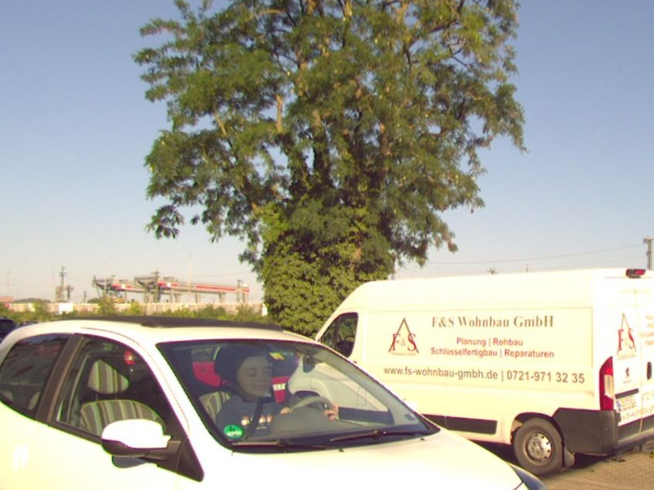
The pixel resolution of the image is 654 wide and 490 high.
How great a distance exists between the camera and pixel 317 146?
2254 centimetres

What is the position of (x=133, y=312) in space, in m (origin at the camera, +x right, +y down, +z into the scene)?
(-1.05, 0.36, 4.29)

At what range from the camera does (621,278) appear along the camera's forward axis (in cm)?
885

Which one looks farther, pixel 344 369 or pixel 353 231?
pixel 353 231

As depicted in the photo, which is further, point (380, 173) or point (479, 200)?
point (479, 200)

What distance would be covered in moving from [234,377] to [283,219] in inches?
687

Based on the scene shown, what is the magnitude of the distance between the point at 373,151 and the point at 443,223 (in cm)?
286

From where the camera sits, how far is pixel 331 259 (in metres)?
22.1

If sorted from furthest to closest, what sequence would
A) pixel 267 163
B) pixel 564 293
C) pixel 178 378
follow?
1. pixel 267 163
2. pixel 564 293
3. pixel 178 378

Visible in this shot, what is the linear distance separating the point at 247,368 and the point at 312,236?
17.4 meters

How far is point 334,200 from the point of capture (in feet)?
70.6

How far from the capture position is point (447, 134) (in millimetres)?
22921

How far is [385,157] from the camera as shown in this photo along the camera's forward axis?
68.4 feet

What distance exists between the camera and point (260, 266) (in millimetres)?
25782

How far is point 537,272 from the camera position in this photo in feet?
30.5

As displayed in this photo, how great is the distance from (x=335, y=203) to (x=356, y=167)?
1.80m

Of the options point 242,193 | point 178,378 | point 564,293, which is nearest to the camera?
point 178,378

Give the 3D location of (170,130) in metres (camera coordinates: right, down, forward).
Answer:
(-4.09, -2.96, 21.08)

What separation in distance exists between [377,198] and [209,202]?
18.9 ft

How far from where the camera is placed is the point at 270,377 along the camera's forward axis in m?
4.38

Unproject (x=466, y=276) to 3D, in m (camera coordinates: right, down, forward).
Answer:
(1.86, 0.40, 10.11)

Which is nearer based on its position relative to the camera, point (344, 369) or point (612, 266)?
point (344, 369)

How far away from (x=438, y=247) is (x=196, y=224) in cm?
802
